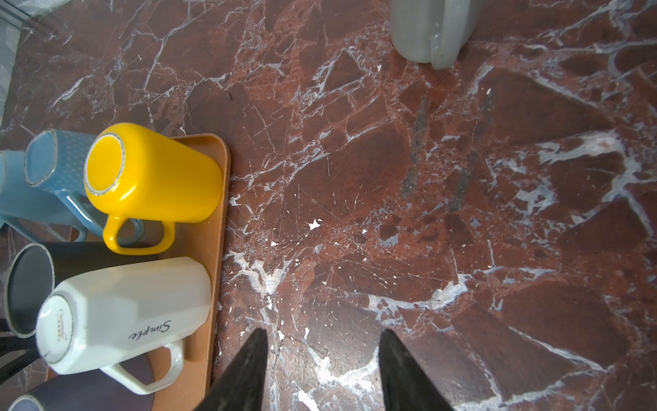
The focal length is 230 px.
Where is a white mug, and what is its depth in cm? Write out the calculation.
Pixel: (119, 311)
Edges: (116, 266), (134, 392)
Size in pixels = sqrt((134 - 116)^2 + (392 - 266)^2) = 127 px
Actual size ≈ 10.9 cm
Distance = focal length * actual size / size in pixels = 230 * 10.9 / 127 = 19.7 cm
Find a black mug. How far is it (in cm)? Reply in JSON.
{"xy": [46, 263], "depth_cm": 20.9}
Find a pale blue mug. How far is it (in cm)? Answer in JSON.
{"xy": [55, 153], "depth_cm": 21.2}
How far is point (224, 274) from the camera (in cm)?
26.6
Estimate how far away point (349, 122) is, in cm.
24.2
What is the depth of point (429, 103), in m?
0.219
